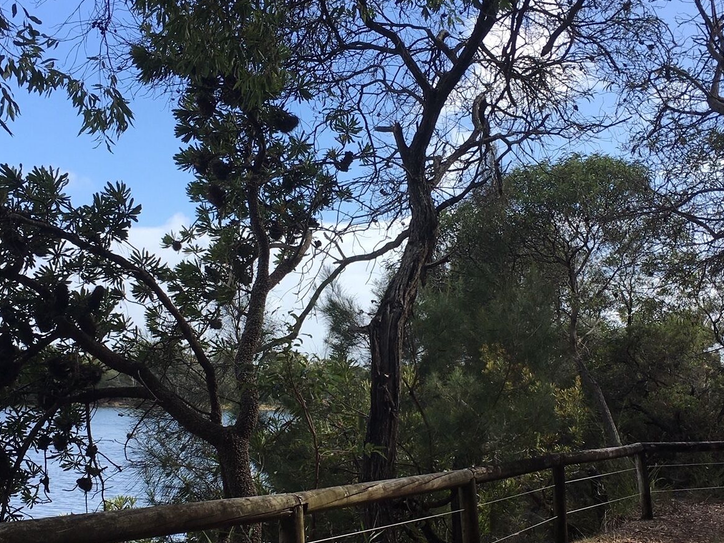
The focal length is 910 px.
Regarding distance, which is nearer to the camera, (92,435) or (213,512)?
(213,512)

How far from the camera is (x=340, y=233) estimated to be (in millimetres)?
7932

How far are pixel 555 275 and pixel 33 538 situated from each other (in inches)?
650

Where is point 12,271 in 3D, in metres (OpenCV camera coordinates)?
(-2.51, 0.01, 6.60)

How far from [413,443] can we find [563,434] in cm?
559

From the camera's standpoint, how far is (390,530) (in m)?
7.06

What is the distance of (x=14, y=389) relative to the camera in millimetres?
6887

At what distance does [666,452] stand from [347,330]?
10.8 metres

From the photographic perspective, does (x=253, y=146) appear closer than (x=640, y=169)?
Yes

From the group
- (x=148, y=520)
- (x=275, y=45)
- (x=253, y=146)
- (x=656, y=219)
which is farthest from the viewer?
(x=656, y=219)

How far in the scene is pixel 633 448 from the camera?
418 inches

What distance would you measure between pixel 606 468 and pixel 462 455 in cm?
389

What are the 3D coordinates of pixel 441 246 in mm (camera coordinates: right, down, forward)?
(1043, -316, 11964)

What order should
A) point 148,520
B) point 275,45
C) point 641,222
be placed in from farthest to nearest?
1. point 641,222
2. point 275,45
3. point 148,520

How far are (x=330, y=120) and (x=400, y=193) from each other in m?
0.90

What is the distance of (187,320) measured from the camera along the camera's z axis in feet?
26.4

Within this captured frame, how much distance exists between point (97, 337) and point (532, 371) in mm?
8546

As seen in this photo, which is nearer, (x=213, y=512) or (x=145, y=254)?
(x=213, y=512)

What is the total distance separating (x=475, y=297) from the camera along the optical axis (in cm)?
1479

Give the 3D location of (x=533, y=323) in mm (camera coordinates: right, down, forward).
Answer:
(2763, 854, 14702)

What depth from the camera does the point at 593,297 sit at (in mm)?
21059

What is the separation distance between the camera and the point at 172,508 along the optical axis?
161 inches

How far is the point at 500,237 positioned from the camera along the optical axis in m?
14.0
